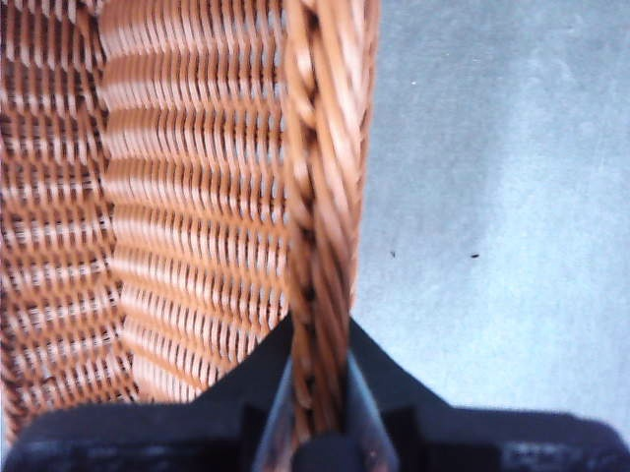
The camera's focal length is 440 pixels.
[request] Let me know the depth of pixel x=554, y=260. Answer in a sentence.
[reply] The depth is 0.296 m.
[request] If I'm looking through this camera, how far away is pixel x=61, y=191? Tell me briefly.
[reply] Roughly 0.227 m from the viewpoint.
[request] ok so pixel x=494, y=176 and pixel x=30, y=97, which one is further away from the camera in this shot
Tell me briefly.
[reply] Farther: pixel x=494, y=176
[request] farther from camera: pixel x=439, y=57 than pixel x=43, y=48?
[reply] Yes.
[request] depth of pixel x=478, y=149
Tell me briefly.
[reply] Depth: 0.293 m.
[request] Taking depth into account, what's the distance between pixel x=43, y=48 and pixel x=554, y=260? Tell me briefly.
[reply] 0.317 m or so.
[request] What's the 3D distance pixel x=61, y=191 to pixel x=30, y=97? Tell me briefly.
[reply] ~0.046 m
